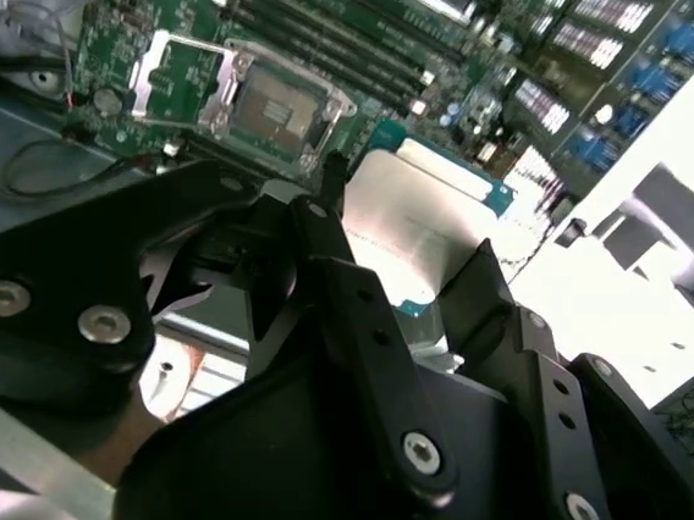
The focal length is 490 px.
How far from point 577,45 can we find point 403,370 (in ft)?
0.925

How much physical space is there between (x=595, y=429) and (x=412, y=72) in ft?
0.943

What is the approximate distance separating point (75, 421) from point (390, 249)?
3.94 inches

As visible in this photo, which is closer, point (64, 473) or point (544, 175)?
point (64, 473)

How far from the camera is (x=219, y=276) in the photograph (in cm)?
11.0

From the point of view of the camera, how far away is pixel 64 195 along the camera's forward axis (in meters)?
0.318

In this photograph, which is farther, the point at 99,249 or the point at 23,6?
the point at 23,6

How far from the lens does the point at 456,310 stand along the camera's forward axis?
143 millimetres

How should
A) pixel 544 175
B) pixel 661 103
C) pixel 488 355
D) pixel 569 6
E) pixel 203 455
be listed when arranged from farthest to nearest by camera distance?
pixel 544 175 → pixel 569 6 → pixel 661 103 → pixel 488 355 → pixel 203 455

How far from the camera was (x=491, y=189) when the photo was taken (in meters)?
0.146

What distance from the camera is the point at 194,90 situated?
13.83 inches

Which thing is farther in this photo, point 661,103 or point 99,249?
point 661,103

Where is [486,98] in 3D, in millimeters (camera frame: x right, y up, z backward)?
(102, 119, -350)

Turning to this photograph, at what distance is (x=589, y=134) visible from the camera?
0.820ft

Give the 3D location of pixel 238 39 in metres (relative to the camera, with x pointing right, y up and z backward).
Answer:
(-0.074, 0.152, -0.330)

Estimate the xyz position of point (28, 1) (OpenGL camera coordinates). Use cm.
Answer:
(-21.0, 17.1, -31.7)

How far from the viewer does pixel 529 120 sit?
30.3 cm

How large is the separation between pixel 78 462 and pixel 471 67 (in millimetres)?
343

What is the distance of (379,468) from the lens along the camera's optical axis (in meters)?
0.062

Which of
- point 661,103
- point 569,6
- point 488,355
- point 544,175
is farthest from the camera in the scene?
point 544,175

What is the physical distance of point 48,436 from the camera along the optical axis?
0.200 feet

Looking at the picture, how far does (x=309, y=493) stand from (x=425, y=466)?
0.62 inches

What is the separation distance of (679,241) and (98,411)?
0.401 m
